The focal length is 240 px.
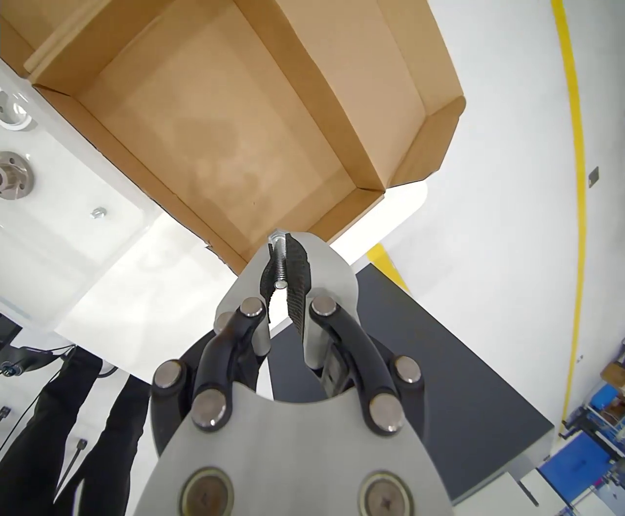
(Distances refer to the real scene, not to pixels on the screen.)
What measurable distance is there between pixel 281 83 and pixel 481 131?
4.360ft

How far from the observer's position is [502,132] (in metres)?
1.154

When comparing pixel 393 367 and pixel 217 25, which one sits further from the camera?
pixel 217 25

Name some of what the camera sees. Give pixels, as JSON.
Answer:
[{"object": "small threaded bolt", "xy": [279, 266]}]

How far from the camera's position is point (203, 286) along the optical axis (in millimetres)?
363

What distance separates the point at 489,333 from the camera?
1.833 m

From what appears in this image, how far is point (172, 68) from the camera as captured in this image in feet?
0.834

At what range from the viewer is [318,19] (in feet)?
0.753

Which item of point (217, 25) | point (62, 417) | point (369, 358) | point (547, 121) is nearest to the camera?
point (369, 358)

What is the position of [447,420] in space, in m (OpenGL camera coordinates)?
(0.389, -0.455, -0.587)

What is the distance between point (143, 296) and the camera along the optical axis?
1.141ft

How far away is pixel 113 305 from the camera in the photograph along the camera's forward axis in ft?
1.123

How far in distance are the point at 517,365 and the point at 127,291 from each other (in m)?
3.232

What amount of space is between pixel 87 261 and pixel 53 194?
0.092m

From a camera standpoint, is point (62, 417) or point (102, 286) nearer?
point (102, 286)

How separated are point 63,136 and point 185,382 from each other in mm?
341

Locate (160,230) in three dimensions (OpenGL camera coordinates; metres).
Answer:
(-0.189, 0.024, -0.317)

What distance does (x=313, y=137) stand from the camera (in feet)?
1.050
